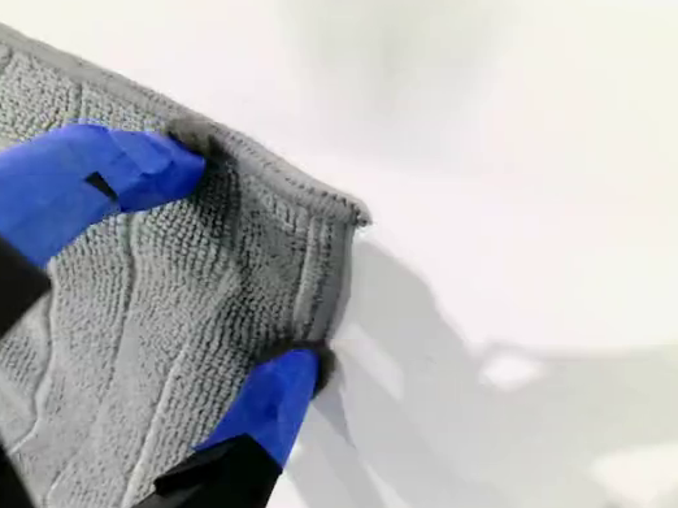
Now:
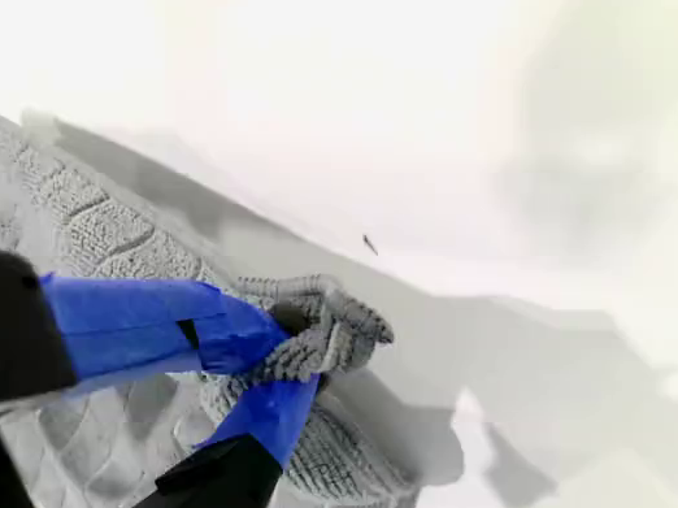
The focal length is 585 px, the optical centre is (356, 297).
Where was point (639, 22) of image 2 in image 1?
out of view
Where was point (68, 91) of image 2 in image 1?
out of view
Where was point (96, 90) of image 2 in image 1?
out of view
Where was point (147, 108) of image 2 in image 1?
out of view
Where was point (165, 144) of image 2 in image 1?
out of view
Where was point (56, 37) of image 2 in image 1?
out of view
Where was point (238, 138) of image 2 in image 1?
out of view
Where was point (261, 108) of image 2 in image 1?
out of view
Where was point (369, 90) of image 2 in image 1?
out of view
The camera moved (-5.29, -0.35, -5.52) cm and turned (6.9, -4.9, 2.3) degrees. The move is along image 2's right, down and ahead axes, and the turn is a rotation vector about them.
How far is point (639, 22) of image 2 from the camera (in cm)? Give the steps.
Same point in image 1: out of view, so can't triangulate
Estimated depth ≈ 14.2 cm
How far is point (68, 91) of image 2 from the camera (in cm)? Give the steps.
Same point in image 1: out of view, so can't triangulate
Estimated depth ≈ 24.8 cm
